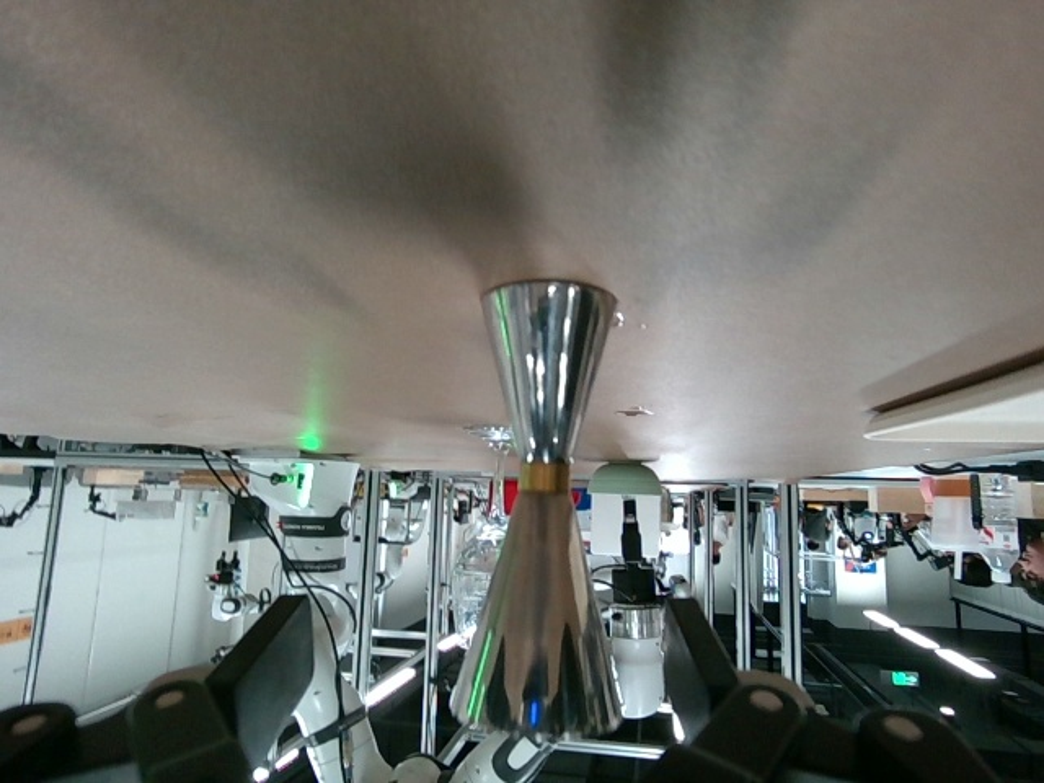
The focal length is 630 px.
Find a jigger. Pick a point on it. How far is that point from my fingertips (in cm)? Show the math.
Where the fingertips would meet: pixel (487, 637), depth ≈ 16.4 cm
Jigger: pixel (544, 508), depth ≈ 17.6 cm
Forward = object depth - fingertip depth = 17.6 - 16.4 = 1.2 cm
Right of the fingertips ≈ 1.5 cm
Down from the fingertips ≈ -3.2 cm
Total distance = sqrt(forward^2 + right^2 + down^2) = sqrt(1.2^2 + 1.5^2 + (-3.2)^2) = 3.7 cm
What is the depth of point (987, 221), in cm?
13.1
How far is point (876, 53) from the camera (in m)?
0.083
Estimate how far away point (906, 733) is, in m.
0.095
